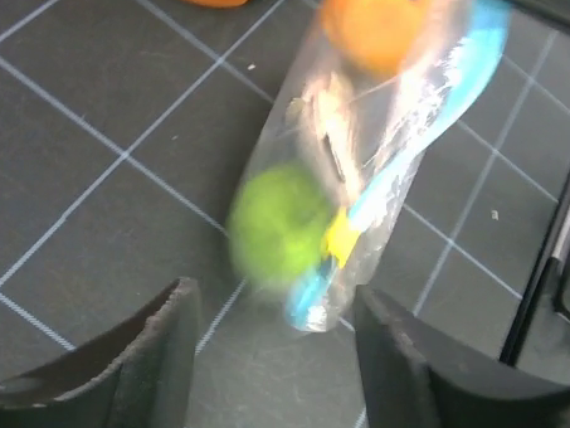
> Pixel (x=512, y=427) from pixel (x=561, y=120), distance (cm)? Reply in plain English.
Pixel (x=561, y=120) lies at a distance from pixel (x=512, y=427) of about 48.9 cm.
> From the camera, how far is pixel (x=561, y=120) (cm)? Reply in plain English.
Pixel (x=561, y=120) appears at a camera distance of 46.3 cm.
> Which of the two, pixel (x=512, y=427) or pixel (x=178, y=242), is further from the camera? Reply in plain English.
Between pixel (x=512, y=427) and pixel (x=178, y=242), the greater distance from the camera belongs to pixel (x=178, y=242).
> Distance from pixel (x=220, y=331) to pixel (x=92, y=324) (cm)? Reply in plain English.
Straight-line distance, pixel (x=92, y=324) to pixel (x=220, y=331): 7.2 cm.
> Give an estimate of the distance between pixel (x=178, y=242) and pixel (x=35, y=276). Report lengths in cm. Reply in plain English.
Going straight from pixel (x=178, y=242) to pixel (x=35, y=276) covers 8.1 cm.
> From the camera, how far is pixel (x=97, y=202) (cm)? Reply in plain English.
The estimated depth of pixel (x=97, y=202) from the camera is 29.6 cm.
